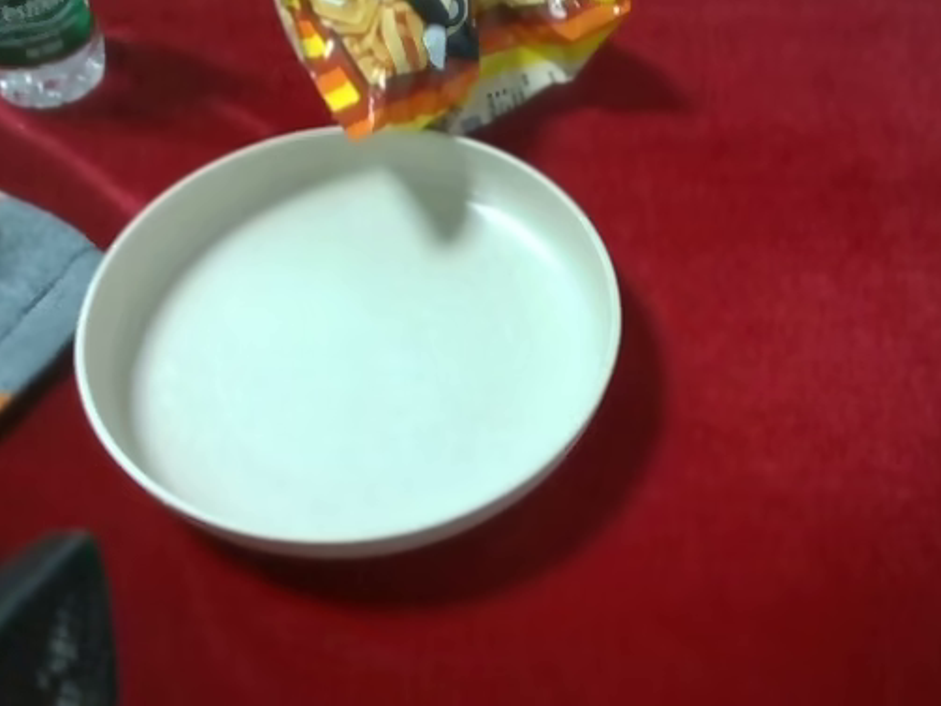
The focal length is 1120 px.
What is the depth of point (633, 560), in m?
0.403
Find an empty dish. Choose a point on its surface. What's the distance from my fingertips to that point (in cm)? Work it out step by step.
Where the fingertips would meet: at (546, 603), depth ~ 12.0 cm
Empty dish: at (590, 261), depth ~ 46.2 cm
Forward = object depth - fingertip depth = 46.2 - 12.0 = 34.2 cm
Right of the fingertips ~ 3.1 cm
Down from the fingertips ~ -5.2 cm
Total distance = sqrt(forward**2 + right**2 + down**2) = sqrt(34.2**2 + 3.1**2 + (-5.2)**2) = 34.7 cm
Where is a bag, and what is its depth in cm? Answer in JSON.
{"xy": [436, 12], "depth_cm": 49.7}
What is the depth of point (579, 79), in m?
0.580
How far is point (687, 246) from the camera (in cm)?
50.2
